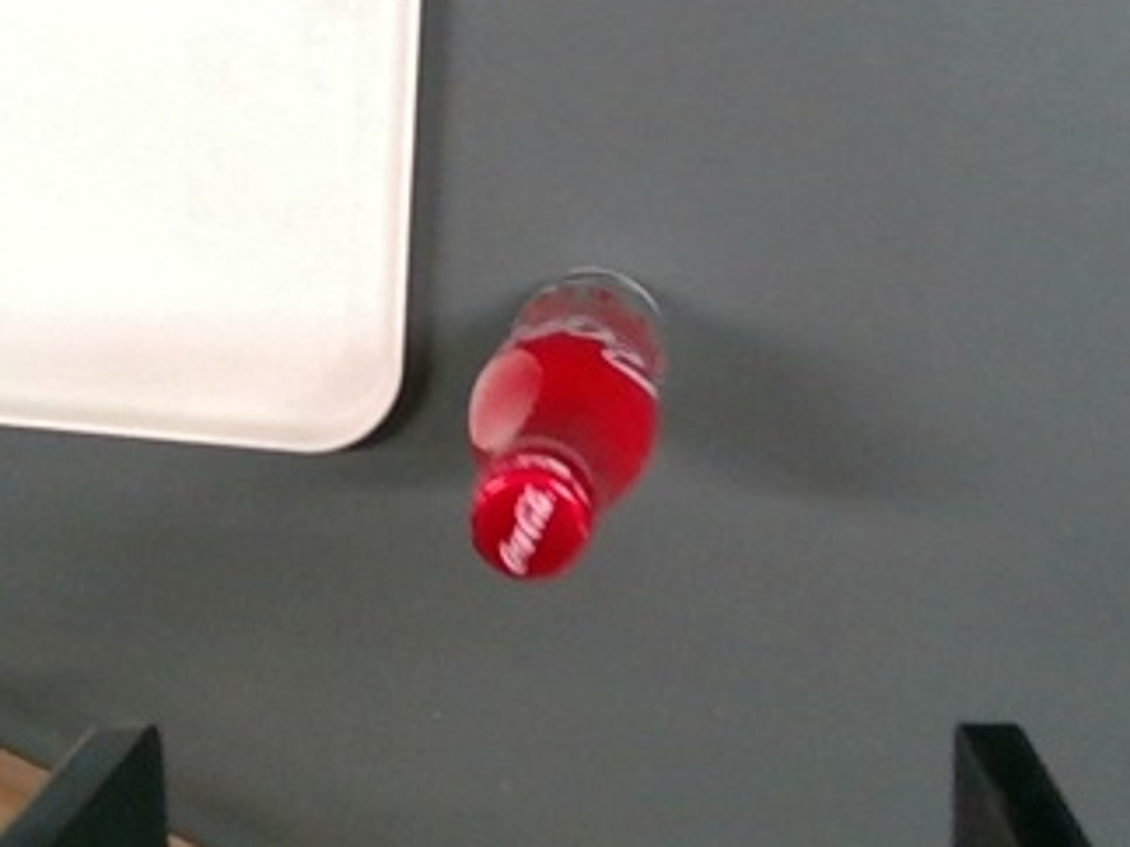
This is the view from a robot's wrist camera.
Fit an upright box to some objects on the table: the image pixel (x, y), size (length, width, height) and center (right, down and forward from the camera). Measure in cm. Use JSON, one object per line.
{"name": "red soda bottle", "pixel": [565, 411], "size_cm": [4.5, 4.1, 17.7], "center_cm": [0.5, -1.3, 38.5]}

